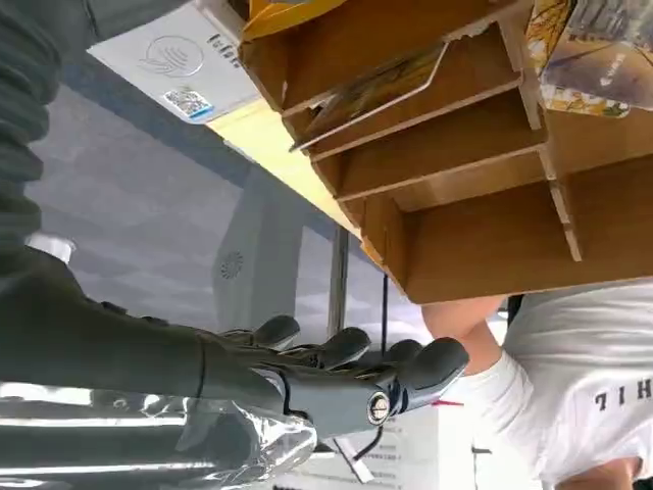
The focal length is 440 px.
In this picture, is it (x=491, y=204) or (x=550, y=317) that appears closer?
(x=491, y=204)

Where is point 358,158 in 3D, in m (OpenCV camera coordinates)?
(0.016, -0.043, 0.222)

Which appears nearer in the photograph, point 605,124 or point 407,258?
point 605,124

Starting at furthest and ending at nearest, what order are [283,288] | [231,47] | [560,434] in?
[283,288] → [560,434] → [231,47]

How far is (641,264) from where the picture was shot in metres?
0.193

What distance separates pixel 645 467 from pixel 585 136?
0.656 metres

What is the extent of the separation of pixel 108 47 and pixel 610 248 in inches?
10.57

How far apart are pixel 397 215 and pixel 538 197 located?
0.080 metres

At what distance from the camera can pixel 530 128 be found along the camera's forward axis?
172 mm

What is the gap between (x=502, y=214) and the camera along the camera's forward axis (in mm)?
242

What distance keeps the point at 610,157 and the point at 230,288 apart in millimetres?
1248

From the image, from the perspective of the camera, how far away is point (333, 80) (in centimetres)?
18.3

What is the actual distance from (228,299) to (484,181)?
120.0 cm

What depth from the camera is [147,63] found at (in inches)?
9.44

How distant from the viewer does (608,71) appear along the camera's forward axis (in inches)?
7.28

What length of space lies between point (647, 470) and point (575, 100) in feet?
2.244

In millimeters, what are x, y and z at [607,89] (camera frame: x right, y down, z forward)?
(123, -68, 190)

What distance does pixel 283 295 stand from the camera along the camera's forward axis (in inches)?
55.63

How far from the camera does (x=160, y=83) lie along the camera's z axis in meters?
0.254

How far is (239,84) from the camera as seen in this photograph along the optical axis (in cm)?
25.3

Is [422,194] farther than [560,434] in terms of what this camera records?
No

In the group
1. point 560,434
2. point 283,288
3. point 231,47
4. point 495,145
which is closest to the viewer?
point 495,145

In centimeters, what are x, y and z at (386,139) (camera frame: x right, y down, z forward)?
(2.9, -5.2, 21.6)
